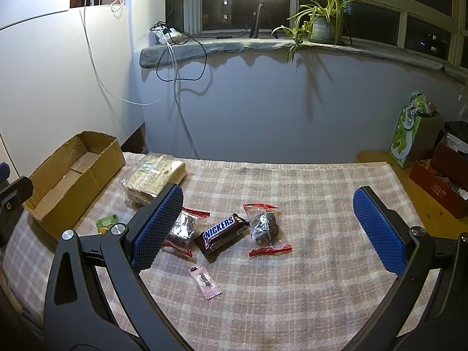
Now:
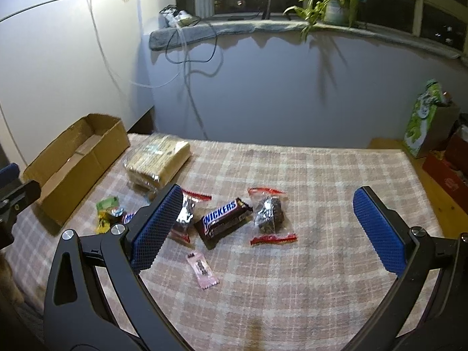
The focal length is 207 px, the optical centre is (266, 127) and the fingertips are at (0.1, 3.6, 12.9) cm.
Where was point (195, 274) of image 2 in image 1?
[198, 286]
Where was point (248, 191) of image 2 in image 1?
[243, 207]
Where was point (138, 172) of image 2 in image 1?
[137, 191]
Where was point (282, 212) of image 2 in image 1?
[277, 226]
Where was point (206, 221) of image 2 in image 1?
[206, 236]
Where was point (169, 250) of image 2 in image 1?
[172, 265]
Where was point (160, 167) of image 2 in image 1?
[159, 186]
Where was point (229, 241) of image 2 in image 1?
[229, 254]
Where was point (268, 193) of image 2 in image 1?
[263, 208]
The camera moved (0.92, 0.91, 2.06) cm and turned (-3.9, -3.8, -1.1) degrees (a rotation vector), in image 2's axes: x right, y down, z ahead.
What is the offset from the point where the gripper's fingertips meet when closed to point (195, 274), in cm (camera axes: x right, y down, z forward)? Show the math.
Match in image 1: (198, 286)
Lens distortion: too large to triangulate
Depth by eye ≈ 18.3 cm
Right of the camera ≈ -8.2 cm
Down from the camera ≈ 16.9 cm
From the fingertips = (right, down, depth) - fingertips = (-8.2, 16.9, 18.3) - (0.1, 3.6, 12.9) = (-8.3, 13.3, 5.4) cm
If I closed now, would that point be between the fingertips? no
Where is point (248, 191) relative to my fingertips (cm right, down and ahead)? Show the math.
Match in image 1: (243, 207)
Lens distortion: small
Without the rotation = (243, 207) rotated by (3.9, 3.8, 1.1) degrees = (256, 191)
Shift in x = 256 - 248 = 8 px, too small to triangulate
Depth by eye ≈ 27.9 cm
Right of the camera ≈ -2.6 cm
Down from the camera ≈ 9.0 cm
From the fingertips = (right, down, depth) - fingertips = (-2.6, 9.0, 27.9) - (0.1, 3.6, 12.9) = (-2.7, 5.4, 15.0) cm
If I closed now, would that point be between the fingertips? no
